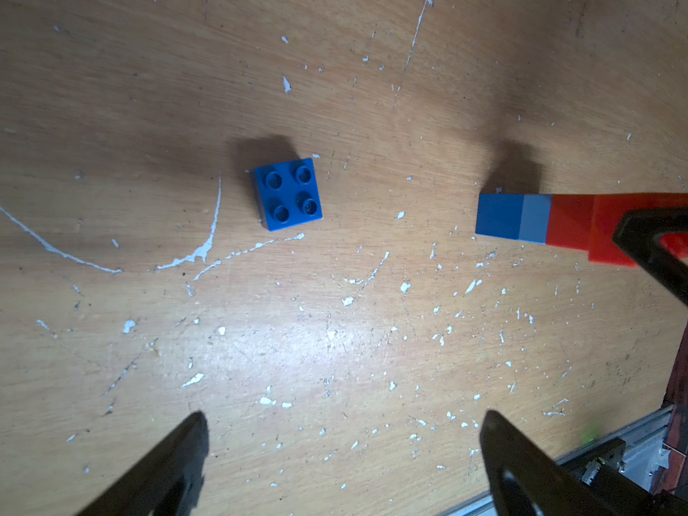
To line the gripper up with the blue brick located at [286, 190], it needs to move 2.7 cm left.
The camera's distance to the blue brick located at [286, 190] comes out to 15.5 cm.
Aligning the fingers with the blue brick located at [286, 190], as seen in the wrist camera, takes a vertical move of 5.0 cm up.
